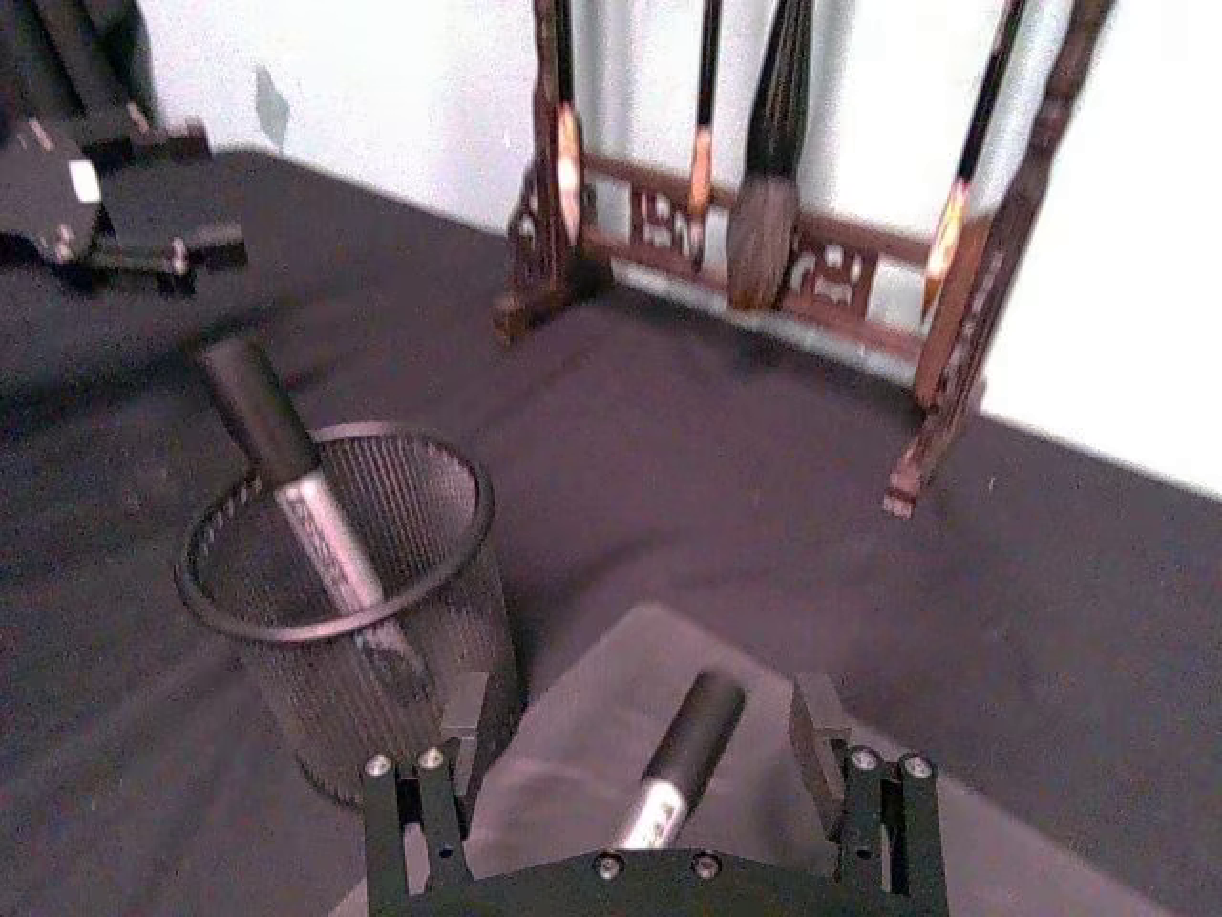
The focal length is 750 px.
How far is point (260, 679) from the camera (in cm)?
20.6
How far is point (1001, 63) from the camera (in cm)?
26.0
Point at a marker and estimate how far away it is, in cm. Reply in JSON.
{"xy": [682, 742], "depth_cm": 24.0}
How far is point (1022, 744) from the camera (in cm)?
25.4
